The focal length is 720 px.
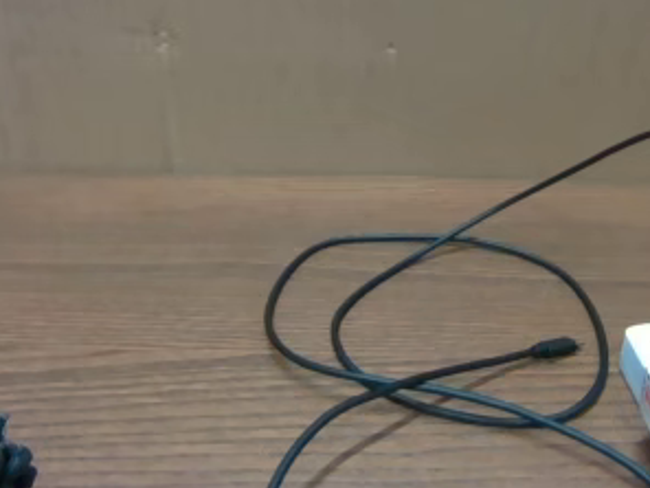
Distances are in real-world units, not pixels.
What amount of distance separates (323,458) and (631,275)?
0.262 metres

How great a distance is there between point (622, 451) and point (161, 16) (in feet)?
1.540

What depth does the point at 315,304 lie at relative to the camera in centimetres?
45.8

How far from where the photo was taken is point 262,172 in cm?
64.4

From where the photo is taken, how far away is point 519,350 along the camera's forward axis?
0.406 metres

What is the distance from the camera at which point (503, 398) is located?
1.240ft

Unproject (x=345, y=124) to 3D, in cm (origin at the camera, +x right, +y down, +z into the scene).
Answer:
(1.9, -10.5, 61.7)

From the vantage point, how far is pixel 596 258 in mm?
502

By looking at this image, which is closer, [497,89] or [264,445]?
[264,445]

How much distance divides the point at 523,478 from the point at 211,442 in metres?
0.149

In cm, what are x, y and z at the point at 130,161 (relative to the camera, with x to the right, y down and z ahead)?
(-17.4, -7.5, 64.9)

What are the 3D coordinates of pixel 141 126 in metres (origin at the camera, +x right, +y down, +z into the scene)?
(-0.161, -0.104, 0.632)

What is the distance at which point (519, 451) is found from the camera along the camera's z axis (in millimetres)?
345

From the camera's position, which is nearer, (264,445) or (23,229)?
(264,445)

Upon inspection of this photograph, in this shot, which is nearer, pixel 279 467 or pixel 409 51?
pixel 279 467

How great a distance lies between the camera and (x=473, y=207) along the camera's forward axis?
1.889ft

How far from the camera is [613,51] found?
22.46 inches

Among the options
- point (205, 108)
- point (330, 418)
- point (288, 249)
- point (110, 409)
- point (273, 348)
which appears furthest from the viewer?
point (205, 108)

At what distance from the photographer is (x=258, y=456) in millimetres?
348

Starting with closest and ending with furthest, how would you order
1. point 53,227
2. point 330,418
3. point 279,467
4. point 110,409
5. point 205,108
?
point 279,467 → point 330,418 → point 110,409 → point 53,227 → point 205,108

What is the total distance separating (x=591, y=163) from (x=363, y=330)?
12.06 inches

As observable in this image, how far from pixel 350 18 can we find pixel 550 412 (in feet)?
1.161

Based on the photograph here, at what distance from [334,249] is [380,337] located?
0.111m
